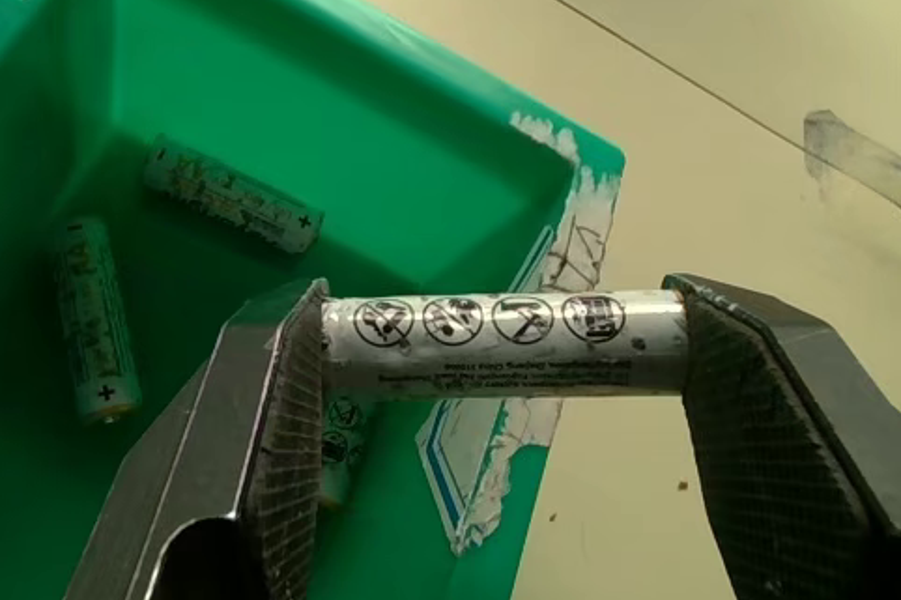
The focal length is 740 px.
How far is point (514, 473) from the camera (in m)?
0.12
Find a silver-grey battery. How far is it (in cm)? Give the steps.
Position in the image: (503, 341)
Edge pixels: (326, 349), (687, 341)
Apparent size = sqrt((687 - 326)^2 + (349 - 341)^2) = 361 px
True size ≈ 4.6 cm
Distance from the camera = focal length * true size / apparent size = 740 * 4.6 / 361 = 9.4 cm
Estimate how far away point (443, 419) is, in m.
0.15
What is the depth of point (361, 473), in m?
0.18
